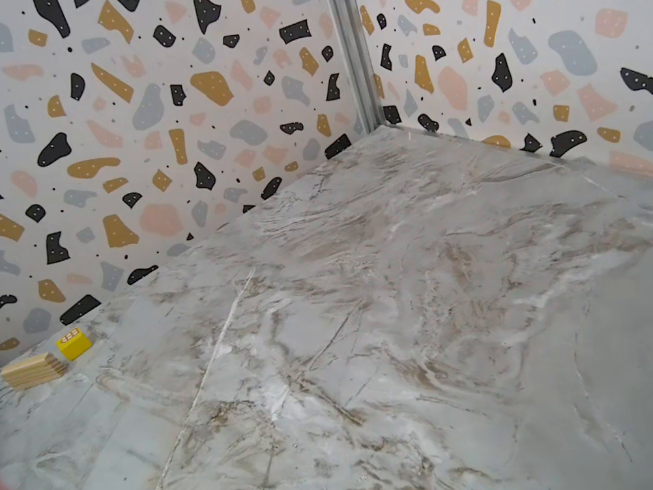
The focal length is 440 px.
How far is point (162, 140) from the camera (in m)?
0.658
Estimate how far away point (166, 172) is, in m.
0.675
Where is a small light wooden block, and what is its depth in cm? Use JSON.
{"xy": [44, 367], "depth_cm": 50.4}
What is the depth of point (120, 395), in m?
0.454
